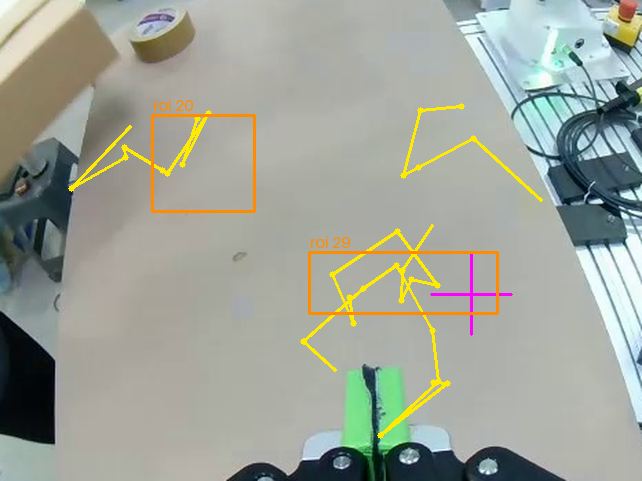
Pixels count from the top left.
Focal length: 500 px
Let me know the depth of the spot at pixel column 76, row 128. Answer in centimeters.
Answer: 216.5
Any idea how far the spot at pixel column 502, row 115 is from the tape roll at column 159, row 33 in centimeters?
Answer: 54.6
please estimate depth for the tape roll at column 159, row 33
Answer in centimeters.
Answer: 74.0
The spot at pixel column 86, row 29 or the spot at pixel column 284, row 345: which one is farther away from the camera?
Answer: spot at pixel column 86, row 29
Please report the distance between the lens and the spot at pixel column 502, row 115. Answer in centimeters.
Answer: 59.2
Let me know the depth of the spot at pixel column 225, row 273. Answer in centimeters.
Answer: 53.9
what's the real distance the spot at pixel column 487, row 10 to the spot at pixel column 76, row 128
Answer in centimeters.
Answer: 203.1
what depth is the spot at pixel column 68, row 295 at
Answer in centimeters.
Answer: 56.3
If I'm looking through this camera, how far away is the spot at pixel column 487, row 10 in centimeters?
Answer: 209.8
